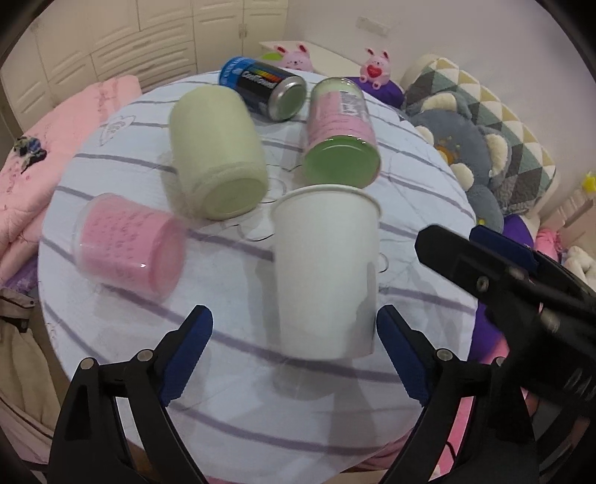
### I'm about to grab the white paper cup at pixel [326, 236]. How wide is it?
[a] 2.2 inches
[b] 1.2 inches
a

### What's the camera depth reading for the white paper cup at pixel [326, 236]?
[a] 2.2 inches
[b] 1.1 inches
[c] 8.9 inches
[d] 4.4 inches
d

### Range to the pink jar at pixel [127, 244]?
[a] 4.2 inches
[b] 3.0 inches
a

